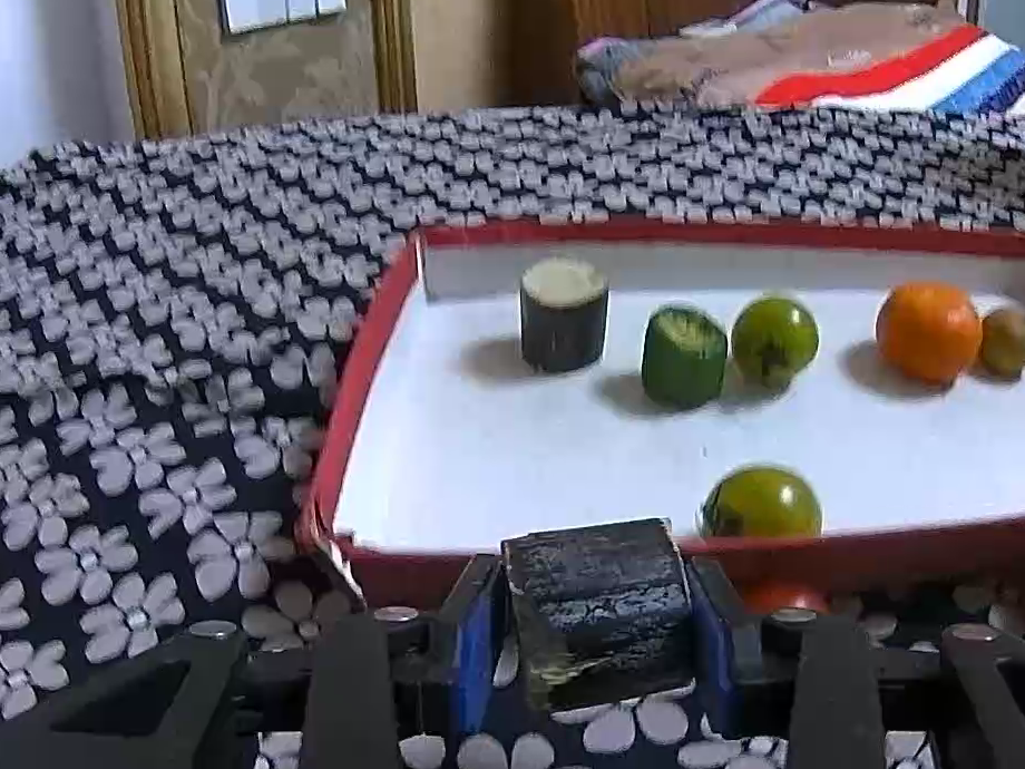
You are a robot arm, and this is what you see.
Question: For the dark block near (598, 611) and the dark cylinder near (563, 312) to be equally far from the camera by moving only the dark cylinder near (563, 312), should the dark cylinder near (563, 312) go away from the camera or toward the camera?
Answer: toward the camera

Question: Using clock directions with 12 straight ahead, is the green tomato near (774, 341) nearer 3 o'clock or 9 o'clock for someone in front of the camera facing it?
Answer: 9 o'clock

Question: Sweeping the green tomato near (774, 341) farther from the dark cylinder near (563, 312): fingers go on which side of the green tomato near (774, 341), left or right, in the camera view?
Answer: left

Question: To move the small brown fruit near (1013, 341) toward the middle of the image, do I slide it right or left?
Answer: left

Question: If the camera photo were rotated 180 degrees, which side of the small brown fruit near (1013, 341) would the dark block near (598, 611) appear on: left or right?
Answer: right

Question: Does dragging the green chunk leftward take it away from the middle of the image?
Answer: no

